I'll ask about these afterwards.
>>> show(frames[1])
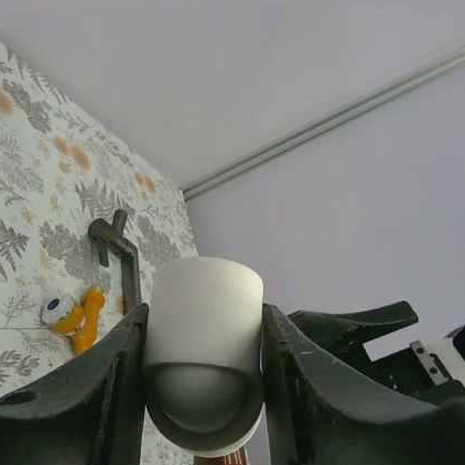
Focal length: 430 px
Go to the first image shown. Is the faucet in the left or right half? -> left
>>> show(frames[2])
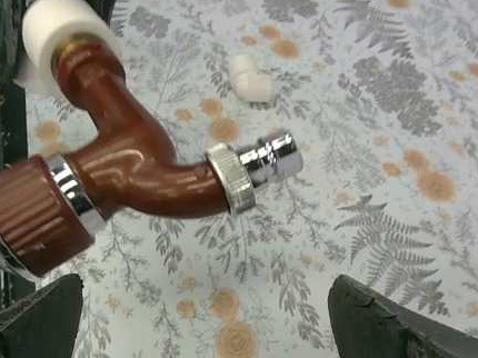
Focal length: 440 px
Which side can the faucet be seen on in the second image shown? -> left
